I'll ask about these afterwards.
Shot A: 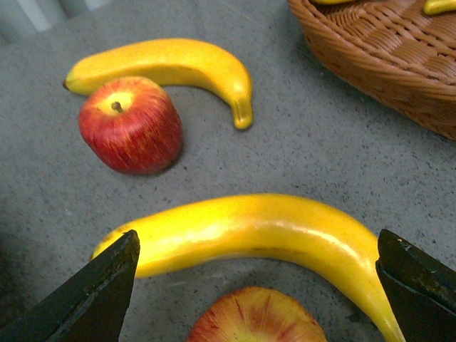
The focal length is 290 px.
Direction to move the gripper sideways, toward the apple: left.
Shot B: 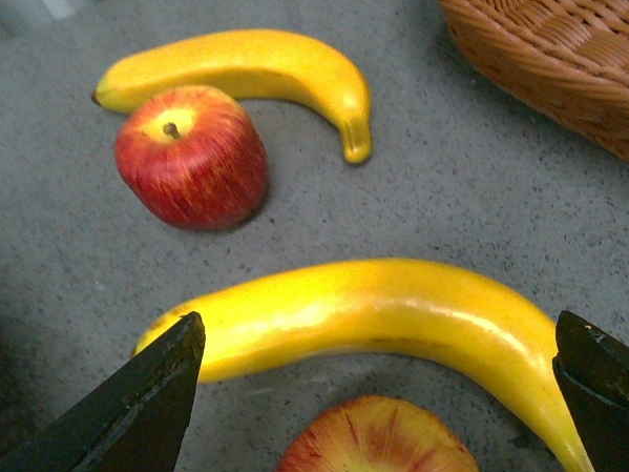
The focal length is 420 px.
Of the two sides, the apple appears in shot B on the left.
